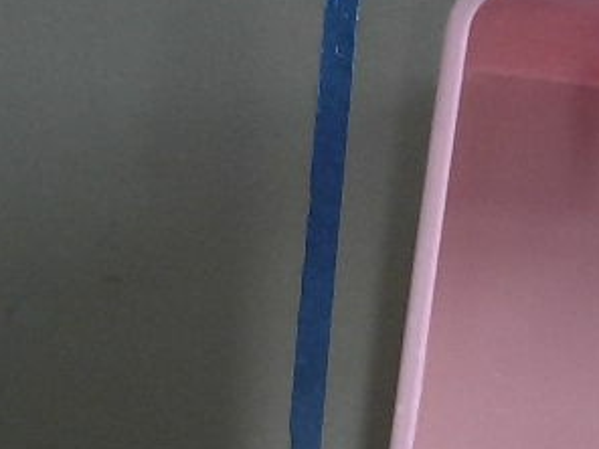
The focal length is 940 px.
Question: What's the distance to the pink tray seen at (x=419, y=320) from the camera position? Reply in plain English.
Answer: I'd estimate 18.1 cm.

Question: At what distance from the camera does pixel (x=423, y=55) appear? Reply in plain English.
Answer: Looks like 27.8 cm.

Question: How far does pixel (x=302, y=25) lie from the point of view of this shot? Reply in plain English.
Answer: Somewhere near 28.0 cm.

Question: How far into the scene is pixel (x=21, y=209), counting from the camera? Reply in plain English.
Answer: Close to 29.1 cm.

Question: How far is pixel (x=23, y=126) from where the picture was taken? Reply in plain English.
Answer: Pixel (x=23, y=126) sits about 28.8 cm away.

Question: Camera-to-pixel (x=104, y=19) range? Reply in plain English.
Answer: I'd estimate 28.4 cm.

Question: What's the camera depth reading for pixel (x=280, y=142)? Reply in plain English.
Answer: 28.3 cm, roughly.

